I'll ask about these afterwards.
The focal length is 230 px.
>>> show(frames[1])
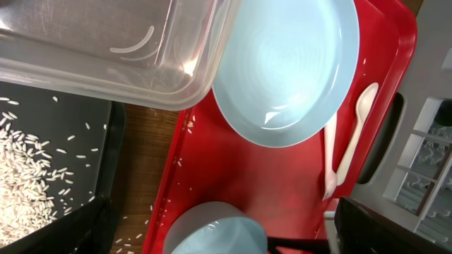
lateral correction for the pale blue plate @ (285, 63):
Right: 2.5 inches
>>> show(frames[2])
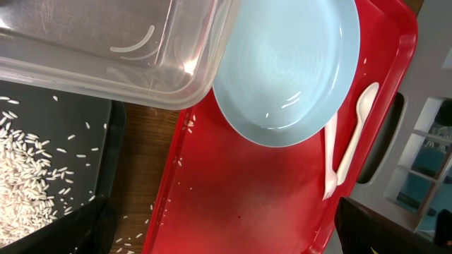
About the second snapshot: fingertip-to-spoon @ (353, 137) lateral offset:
Right: 7.2 inches
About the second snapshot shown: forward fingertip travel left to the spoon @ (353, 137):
8.6 inches
